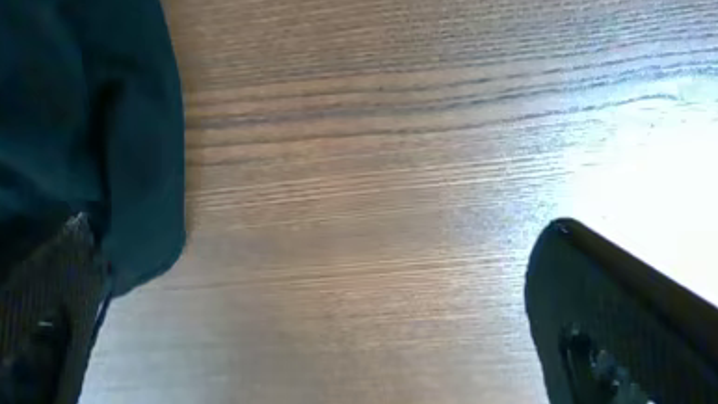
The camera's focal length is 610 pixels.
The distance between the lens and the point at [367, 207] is 29.5 cm.
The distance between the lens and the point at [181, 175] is 28.6 cm.
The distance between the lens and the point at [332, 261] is 30.9 cm.
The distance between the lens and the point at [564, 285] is 9.4 cm.
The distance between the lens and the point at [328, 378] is 34.4 cm.
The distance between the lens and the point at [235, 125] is 27.6 cm.
